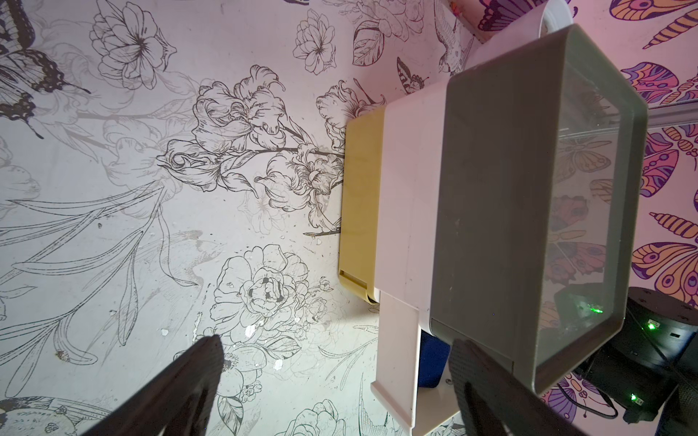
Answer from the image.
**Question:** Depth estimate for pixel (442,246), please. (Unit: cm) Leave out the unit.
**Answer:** 18.6

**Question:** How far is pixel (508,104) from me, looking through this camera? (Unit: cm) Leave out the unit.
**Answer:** 15.0

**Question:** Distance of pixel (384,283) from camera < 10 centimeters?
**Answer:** nope

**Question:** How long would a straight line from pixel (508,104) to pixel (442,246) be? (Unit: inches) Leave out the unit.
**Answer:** 3.8

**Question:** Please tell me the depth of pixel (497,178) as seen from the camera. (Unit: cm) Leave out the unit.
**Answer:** 15.3

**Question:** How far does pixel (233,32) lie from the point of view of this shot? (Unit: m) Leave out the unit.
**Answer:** 0.242

